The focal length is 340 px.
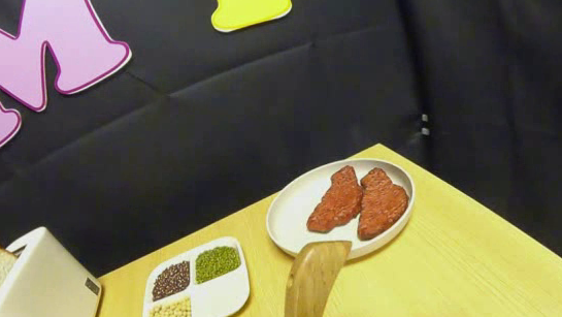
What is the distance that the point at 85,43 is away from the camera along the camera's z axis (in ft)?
1.592

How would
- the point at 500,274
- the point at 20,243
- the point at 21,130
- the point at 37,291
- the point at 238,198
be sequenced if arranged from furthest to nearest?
the point at 238,198
the point at 21,130
the point at 20,243
the point at 37,291
the point at 500,274

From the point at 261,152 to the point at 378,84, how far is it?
0.335m

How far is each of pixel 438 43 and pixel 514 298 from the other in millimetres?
652

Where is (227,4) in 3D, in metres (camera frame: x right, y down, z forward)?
(-0.104, -0.336, 0.566)

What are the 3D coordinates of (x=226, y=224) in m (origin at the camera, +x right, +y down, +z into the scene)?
(-0.091, 0.122, 0.531)

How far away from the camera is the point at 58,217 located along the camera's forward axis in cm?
53.7

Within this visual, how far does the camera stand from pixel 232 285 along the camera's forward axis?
0.372 m

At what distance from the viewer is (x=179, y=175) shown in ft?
2.033

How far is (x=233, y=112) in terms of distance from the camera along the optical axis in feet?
2.066

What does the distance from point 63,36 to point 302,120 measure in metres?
0.519

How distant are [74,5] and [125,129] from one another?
296 millimetres

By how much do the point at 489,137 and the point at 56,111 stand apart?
2.980 feet

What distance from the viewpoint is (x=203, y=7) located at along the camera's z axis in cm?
55.3

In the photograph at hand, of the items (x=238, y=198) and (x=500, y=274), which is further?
(x=238, y=198)

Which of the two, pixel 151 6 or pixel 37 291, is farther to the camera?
pixel 151 6

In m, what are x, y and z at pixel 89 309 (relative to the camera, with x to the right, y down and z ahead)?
(-0.304, 0.252, 0.400)

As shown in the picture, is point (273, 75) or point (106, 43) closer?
point (106, 43)

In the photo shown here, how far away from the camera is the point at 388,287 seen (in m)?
0.300

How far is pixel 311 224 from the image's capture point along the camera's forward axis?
43.3 centimetres

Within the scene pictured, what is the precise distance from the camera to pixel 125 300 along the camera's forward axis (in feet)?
1.399

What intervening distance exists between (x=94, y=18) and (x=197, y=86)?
0.841 ft

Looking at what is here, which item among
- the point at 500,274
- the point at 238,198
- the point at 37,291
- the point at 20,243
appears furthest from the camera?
the point at 238,198
